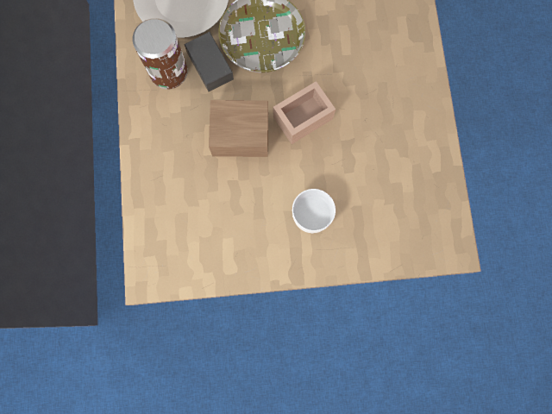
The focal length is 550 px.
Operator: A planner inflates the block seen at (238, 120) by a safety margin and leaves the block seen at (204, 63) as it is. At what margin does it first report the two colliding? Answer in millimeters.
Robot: 37 millimetres.
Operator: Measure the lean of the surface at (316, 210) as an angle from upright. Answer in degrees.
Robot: 90 deg.
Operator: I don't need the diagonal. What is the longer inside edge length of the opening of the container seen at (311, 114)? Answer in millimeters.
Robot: 65 millimetres.
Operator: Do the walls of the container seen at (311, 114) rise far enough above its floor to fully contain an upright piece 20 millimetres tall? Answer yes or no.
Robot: Yes.
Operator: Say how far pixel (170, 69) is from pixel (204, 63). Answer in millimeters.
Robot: 69 millimetres.
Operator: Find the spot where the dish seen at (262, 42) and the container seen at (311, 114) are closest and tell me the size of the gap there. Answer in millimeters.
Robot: 58 millimetres.
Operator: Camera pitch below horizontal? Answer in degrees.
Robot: 78 deg.
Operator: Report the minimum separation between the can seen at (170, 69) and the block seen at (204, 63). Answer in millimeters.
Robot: 11 millimetres.
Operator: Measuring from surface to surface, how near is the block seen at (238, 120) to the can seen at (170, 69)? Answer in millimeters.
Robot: 75 millimetres.
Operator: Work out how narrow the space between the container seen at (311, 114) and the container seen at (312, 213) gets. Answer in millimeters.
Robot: 91 millimetres.
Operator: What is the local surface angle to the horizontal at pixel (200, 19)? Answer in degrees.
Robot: 20 deg.
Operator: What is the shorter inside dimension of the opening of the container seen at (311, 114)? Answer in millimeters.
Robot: 40 millimetres.
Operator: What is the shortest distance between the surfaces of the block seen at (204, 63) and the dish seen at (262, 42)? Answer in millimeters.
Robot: 5 millimetres.
